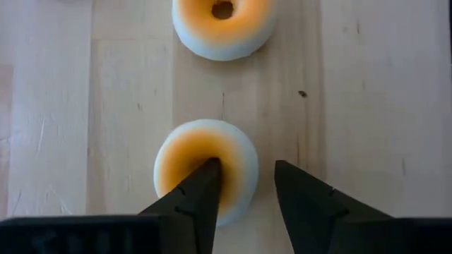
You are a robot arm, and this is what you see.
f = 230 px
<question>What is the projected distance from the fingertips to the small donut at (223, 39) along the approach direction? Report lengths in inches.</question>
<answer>0.6 inches</answer>
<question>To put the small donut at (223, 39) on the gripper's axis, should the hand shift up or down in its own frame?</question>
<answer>up</answer>
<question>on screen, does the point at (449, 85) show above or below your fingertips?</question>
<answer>above</answer>
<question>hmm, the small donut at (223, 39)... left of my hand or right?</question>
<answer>left</answer>
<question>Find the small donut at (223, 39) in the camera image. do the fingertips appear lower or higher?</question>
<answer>lower</answer>
